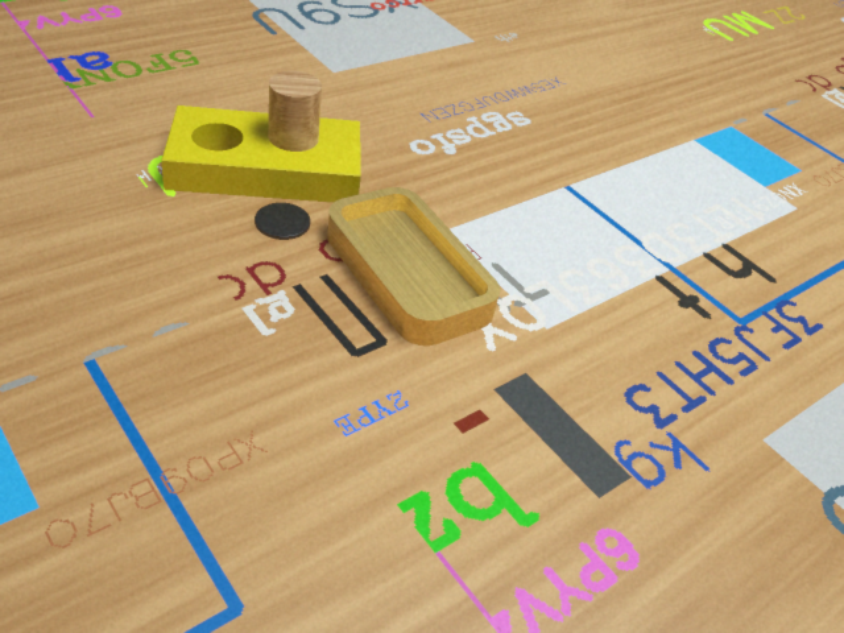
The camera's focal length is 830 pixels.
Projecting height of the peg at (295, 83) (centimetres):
2.5 cm
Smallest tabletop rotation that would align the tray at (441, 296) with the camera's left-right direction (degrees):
59 deg
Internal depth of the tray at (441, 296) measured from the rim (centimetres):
0.8 cm
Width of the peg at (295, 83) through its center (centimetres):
2.1 cm
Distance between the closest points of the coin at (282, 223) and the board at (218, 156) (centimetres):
0.5 cm
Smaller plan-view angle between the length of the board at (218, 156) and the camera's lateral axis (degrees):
4 deg
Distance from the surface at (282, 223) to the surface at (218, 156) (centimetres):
3.8 cm
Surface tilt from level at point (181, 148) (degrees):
0 deg
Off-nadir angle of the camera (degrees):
47 deg
